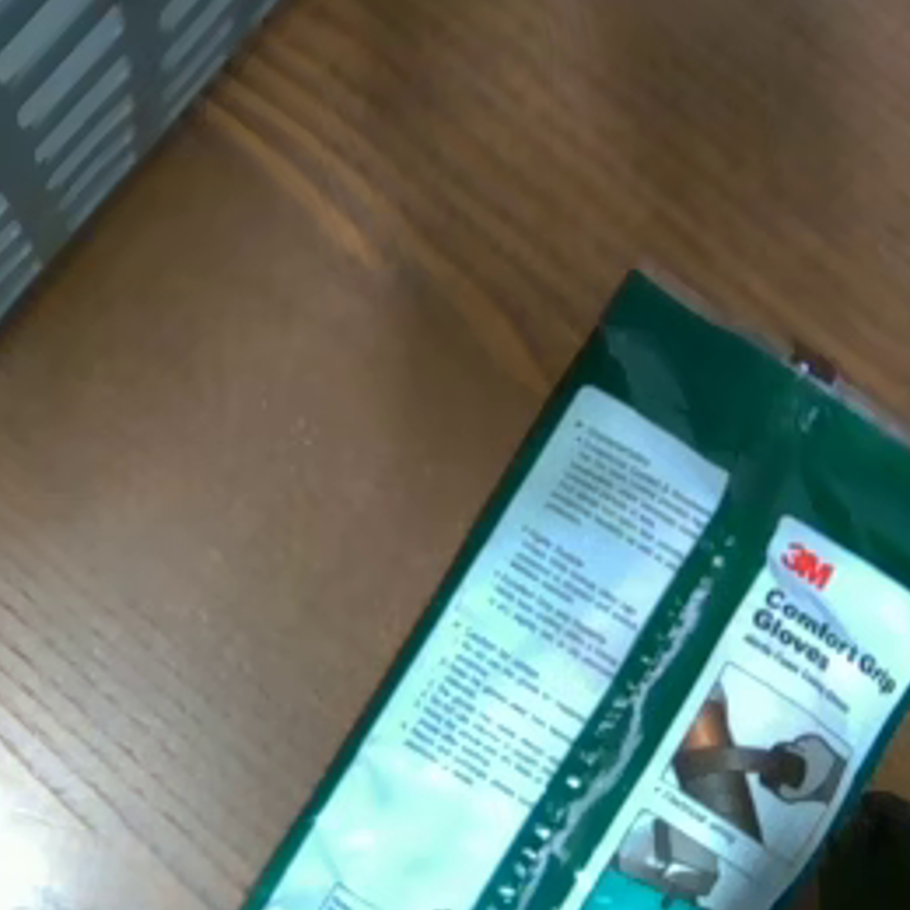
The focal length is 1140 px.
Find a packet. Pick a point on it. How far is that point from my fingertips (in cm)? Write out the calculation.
Where the fingertips would meet: at (315, 857), depth ≈ 9.5 cm
Packet: at (687, 624), depth ≈ 32.7 cm
Forward = object depth - fingertip depth = 32.7 - 9.5 = 23.2 cm
Right of the fingertips ≈ 10.5 cm
Down from the fingertips ≈ 1.5 cm
Distance = √(forward² + right² + down²) = √(23.2² + 10.5² + 1.5²) = 25.5 cm
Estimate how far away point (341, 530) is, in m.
0.338
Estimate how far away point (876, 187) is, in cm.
35.7
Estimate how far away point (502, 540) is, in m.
0.333
